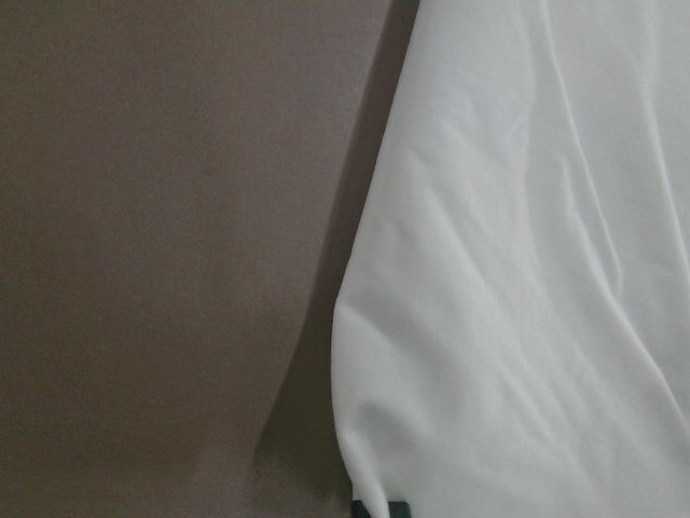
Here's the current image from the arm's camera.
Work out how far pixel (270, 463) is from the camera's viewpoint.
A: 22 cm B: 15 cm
B: 15 cm
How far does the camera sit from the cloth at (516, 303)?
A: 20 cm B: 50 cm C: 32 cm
A: 20 cm
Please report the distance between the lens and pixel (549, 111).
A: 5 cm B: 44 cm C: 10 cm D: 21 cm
D: 21 cm
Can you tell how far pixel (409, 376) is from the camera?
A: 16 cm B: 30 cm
A: 16 cm
